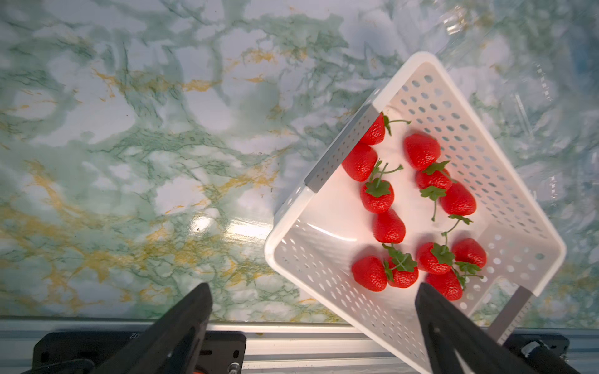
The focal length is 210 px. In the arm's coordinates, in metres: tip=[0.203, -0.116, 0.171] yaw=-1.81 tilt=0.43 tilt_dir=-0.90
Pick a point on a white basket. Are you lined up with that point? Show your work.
White basket: at (321, 237)
Where the gripper would land: (282, 228)
Error right in the image ≈ 0.060 m
Error up in the image ≈ -0.044 m
Image right, in the arm's axes = (cos(yaw), sin(yaw)) = (cos(-1.81), sin(-1.81)) = (-0.237, -0.972)
Image up, in the arm's axes = (-sin(yaw), cos(yaw)) = (0.972, -0.237)
Move = error right × image right + error up × image up = 0.060 × (-0.237, -0.972) + (-0.044) × (0.972, -0.237) = (-0.057, -0.048) m
Target = tip + move = (0.203, -0.116) + (-0.057, -0.048) = (0.146, -0.164) m
Length of the move = √((-0.057)² + (-0.048)²) = 0.075 m
Lined up (within 0.02 m)? 0.075 ≥ 0.02, so no
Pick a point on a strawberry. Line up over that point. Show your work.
Strawberry: at (369, 274)
Where the gripper would land: (282, 228)
Error right in the image ≈ 0.115 m
Error up in the image ≈ -0.087 m
Image right, in the arm's axes = (cos(yaw), sin(yaw)) = (cos(-1.81), sin(-1.81)) = (-0.237, -0.972)
Image up, in the arm's axes = (-sin(yaw), cos(yaw)) = (0.972, -0.237)
Move = error right × image right + error up × image up = 0.115 × (-0.237, -0.972) + (-0.087) × (0.972, -0.237) = (-0.112, -0.091) m
Target = tip + move = (0.203, -0.116) + (-0.112, -0.091) = (0.091, -0.207) m
Length of the move = √((-0.112)² + (-0.091)²) = 0.144 m
Already lined up (within 0.02 m)? 0.144 ≥ 0.02, so no
